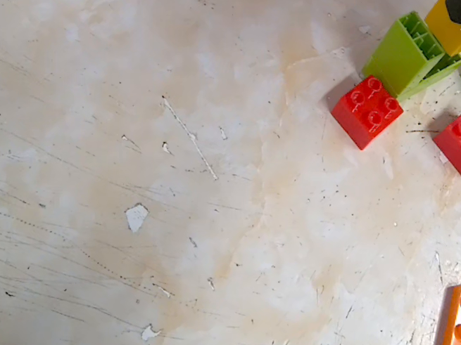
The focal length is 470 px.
Q: Estimate the camera's range to the yellow brick near (454, 36).
A: 312 millimetres
Q: Planning a pinch grasp on the lime green brick near (407, 54): how wide is it?
A: 42 millimetres
